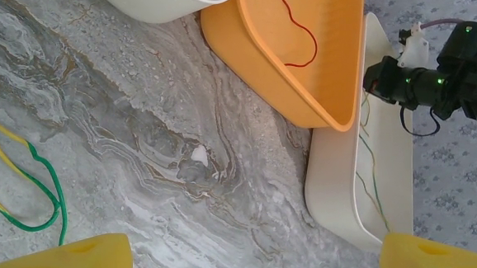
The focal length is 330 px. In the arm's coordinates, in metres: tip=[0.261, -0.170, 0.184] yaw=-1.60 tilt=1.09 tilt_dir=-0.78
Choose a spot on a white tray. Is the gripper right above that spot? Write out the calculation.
White tray: at (339, 204)
Spot straight below the gripper: (42, 232)
Gap right in the picture ≈ 0.315 m
Gap up in the picture ≈ 0.025 m
Picture right, in the arm's axes = (cos(yaw), sin(yaw)) = (cos(-1.60), sin(-1.60)) = (-0.029, -1.000)
Picture up, in the arm's axes = (-sin(yaw), cos(yaw)) = (1.000, -0.029)
Move = gap right · picture right + gap up · picture up = 0.315 · (-0.029, -1.000) + 0.025 · (1.000, -0.029) = (0.016, -0.316) m
New position = tip + move = (0.261, -0.170) + (0.016, -0.316) = (0.277, -0.486) m
Distance to move = √(0.016² + (-0.316)²) = 0.316 m
Lined up (within 0.02 m)? 0.316 ≥ 0.02, so no
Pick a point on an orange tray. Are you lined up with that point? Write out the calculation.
Orange tray: at (249, 30)
Spot straight below the gripper: (42, 232)
Gap right in the picture ≈ 0.113 m
Gap up in the picture ≈ 0.164 m
Picture right, in the arm's axes = (cos(yaw), sin(yaw)) = (cos(-1.60), sin(-1.60)) = (-0.029, -1.000)
Picture up, in the arm's axes = (-sin(yaw), cos(yaw)) = (1.000, -0.029)
Move = gap right · picture right + gap up · picture up = 0.113 · (-0.029, -1.000) + 0.164 · (1.000, -0.029) = (0.161, -0.118) m
New position = tip + move = (0.261, -0.170) + (0.161, -0.118) = (0.422, -0.288) m
Distance to move = √(0.161² + (-0.118)²) = 0.200 m
Lined up (within 0.02 m)? 0.200 ≥ 0.02, so no
